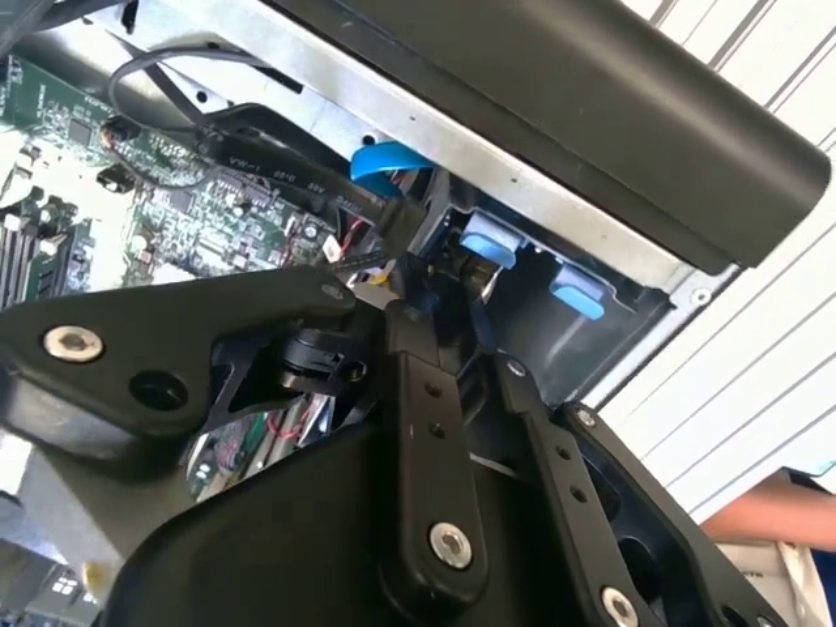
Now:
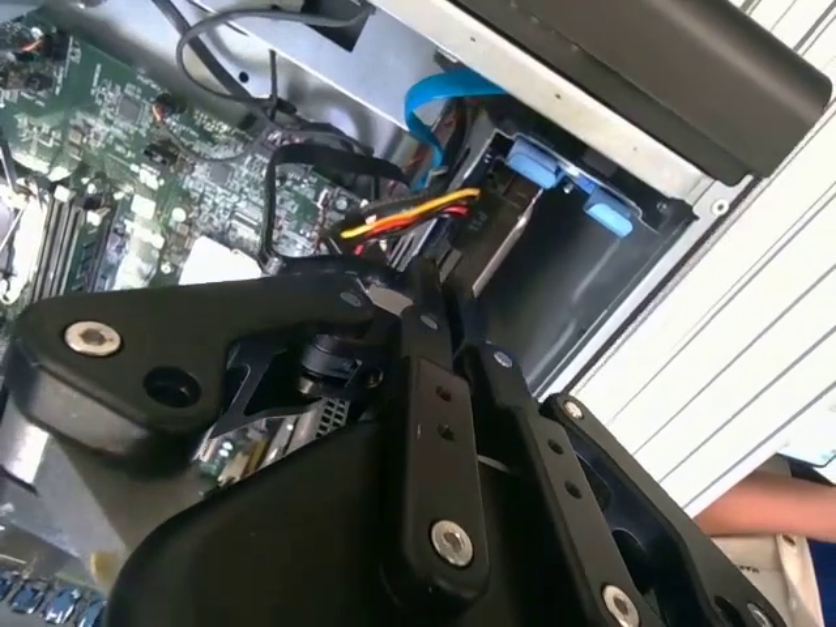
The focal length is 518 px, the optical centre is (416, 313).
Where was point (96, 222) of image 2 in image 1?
[51, 252]
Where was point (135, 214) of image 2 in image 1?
[94, 240]
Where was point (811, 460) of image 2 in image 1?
[808, 471]
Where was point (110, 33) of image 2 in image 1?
[53, 50]
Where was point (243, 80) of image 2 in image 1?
[201, 100]
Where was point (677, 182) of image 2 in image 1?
[652, 270]
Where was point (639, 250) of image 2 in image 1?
[615, 322]
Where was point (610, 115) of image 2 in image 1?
[575, 201]
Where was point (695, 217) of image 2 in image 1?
[673, 306]
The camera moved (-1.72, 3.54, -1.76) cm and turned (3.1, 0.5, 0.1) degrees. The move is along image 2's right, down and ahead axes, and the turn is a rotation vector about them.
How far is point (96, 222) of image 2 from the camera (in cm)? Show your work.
Same point in image 1: (51, 252)
Lens distortion: small
Corrected for the turn = (51, 252) rotated by (-3.1, -0.5, -0.1) degrees = (46, 281)
Parallax in y = 281 − 222 = 59 px
Pixels from centre = 281 − 313 = -32 px
Depth = (focal length × move down − pixels from centre × move ahead) / parallax = (518 × 3.54 − (-32) × (-1.76)) / 59 = (1833.72 − 56.32) / 59 = 1777.4 / 59 = 30.1 cm
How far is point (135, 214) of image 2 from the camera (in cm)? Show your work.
Same point in image 1: (94, 240)
Lens distortion: small
Corrected for the turn = (94, 240) rotated by (-3.1, -0.5, -0.1) degrees = (90, 269)
Parallax in y = 269 − 214 = 55 px
Pixels from centre = 269 − 313 = -44 px
Depth = (focal length × move down − pixels from centre × move ahead) / parallax = (518 × 3.54 − (-44) × (-1.76)) / 55 = (1833.72 − 77.44) / 55 = 1756.28 / 55 = 31.9 cm
